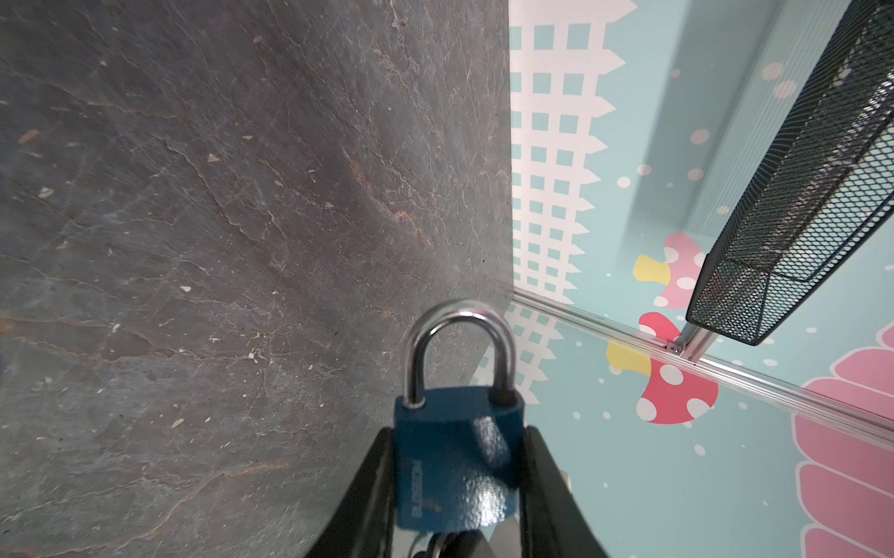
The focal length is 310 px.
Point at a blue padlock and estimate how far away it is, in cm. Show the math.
Pixel: (457, 427)
Edge pixels: (394, 417), (523, 415)
Apparent size = √((523 - 394)² + (417 - 415)²) = 129 px
True size ≈ 3.5 cm
Distance = focal length · true size / apparent size = 310 · 3.5 / 129 = 8.4 cm
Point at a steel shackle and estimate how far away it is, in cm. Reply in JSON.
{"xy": [454, 310], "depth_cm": 9.0}
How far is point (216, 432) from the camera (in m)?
0.234
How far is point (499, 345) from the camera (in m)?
0.090
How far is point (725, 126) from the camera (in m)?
0.437
